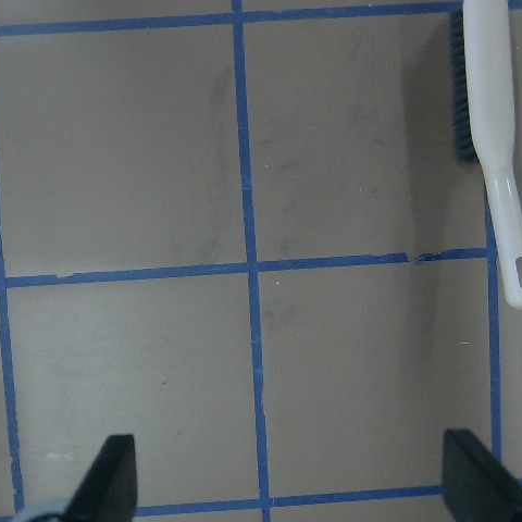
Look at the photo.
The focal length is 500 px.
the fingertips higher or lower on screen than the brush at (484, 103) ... lower
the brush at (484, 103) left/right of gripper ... right
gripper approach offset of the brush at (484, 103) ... 29.3 centimeters
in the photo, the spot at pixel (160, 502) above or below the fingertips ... below
